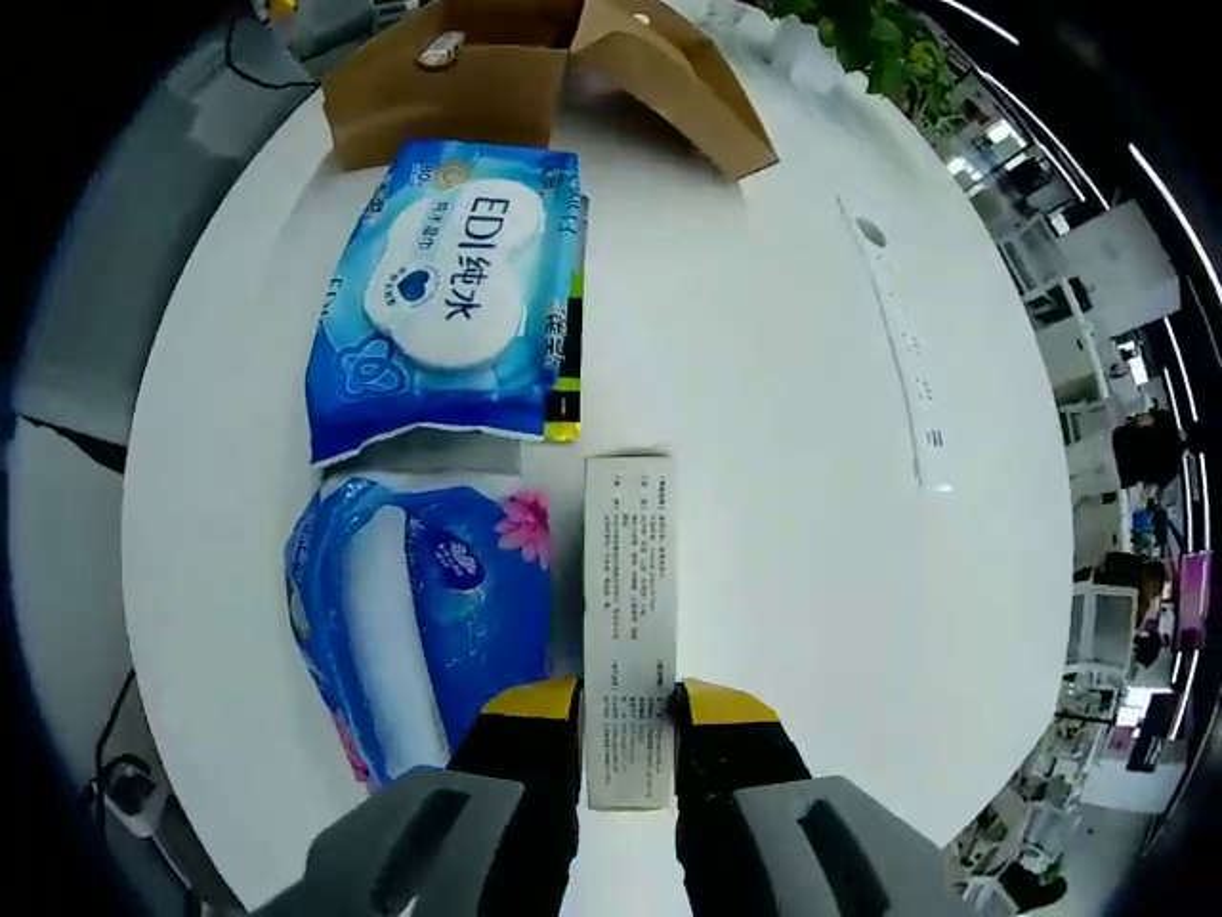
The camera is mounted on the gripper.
Direction check: does moving the narrow white printed carton near [629, 640] to the tissue pack near [421, 612] mean going left or right in the image?
Answer: left
in the photo, does the tissue pack near [421, 612] have to go down or up to get to the wipes pack near [449, 297]?
Answer: up
To put the narrow white printed carton near [629, 640] at the wipes pack near [449, 297], which way in the frame must it move? Answer with up or down.
Answer: up
Is the narrow white printed carton near [629, 640] under 1cm across?
Answer: no
